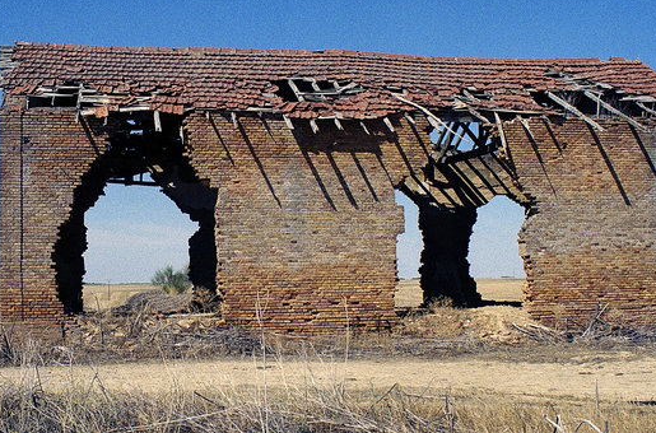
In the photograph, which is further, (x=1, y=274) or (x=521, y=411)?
(x=1, y=274)

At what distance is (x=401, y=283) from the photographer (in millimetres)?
63941

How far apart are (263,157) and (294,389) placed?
7635 millimetres

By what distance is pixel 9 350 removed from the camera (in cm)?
1323

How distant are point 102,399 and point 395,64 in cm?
1062

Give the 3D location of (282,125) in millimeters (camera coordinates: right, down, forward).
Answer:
(-817, -1623, 14436)

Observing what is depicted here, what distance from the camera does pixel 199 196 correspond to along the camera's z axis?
18.8m

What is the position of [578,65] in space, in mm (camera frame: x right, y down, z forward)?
(5080, -3059, 16528)

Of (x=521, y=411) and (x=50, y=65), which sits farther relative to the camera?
(x=50, y=65)

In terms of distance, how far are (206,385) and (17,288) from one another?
718 centimetres

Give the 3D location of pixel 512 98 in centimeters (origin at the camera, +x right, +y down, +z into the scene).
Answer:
(347, -222, 1534)

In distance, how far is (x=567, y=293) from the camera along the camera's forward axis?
15.1 m

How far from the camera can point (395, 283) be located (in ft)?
48.3

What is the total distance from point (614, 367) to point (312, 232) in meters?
5.42

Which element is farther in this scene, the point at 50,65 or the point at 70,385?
the point at 50,65

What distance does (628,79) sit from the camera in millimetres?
16183

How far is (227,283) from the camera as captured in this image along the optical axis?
14104 millimetres

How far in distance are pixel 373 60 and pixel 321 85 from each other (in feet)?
4.25

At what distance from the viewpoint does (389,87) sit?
15.1 m

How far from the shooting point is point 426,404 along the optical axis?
719 cm

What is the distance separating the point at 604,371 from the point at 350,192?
206 inches
